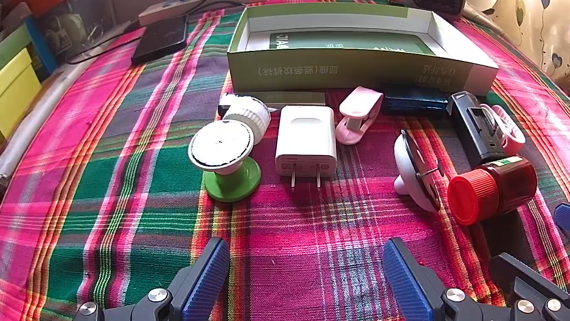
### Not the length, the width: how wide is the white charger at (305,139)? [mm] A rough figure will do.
32

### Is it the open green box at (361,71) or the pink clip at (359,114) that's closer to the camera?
pink clip

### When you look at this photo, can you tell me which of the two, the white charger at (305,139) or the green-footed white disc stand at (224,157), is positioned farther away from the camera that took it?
white charger

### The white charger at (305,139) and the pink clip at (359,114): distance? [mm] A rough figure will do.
35

